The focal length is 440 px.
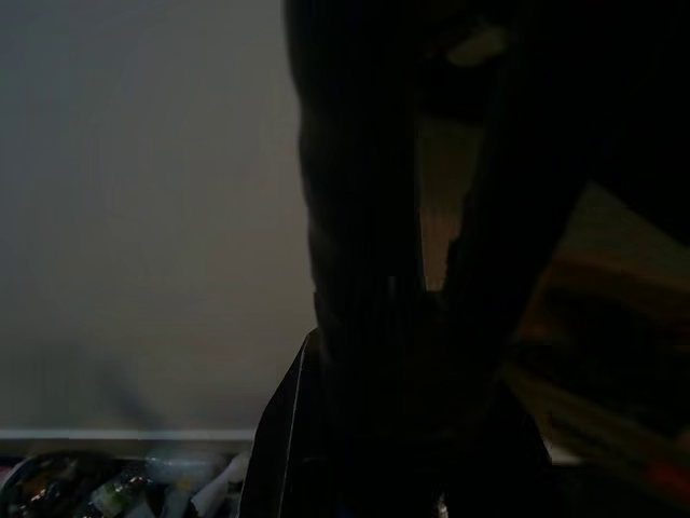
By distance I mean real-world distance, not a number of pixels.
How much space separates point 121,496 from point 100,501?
0.03 metres

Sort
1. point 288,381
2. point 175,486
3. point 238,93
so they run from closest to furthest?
1. point 288,381
2. point 238,93
3. point 175,486

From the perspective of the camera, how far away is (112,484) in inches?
30.76

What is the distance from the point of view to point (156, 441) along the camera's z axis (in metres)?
0.79

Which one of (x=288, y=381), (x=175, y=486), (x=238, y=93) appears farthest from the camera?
(x=175, y=486)

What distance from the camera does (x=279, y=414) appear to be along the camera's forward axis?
0.07 m

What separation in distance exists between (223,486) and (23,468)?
39.2 centimetres

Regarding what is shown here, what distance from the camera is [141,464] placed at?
816 mm

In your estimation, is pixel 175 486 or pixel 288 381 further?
pixel 175 486

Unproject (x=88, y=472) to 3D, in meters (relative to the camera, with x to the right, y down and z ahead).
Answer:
(-0.476, 0.405, 0.813)

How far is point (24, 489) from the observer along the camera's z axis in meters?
0.78

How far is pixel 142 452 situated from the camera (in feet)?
2.67

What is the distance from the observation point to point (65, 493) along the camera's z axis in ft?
2.57

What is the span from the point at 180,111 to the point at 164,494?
717 millimetres

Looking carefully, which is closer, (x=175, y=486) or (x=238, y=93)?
(x=238, y=93)

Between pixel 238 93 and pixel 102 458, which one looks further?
pixel 102 458

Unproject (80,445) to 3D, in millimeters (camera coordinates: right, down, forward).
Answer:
(-500, 360, 824)

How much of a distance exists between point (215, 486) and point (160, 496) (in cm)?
12.6

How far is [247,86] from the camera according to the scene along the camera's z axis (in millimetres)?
336

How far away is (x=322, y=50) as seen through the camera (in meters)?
0.09

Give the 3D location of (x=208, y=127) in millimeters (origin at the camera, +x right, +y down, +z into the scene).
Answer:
(-113, -109, 364)

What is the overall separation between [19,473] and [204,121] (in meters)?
0.82

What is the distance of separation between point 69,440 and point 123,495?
0.516 ft
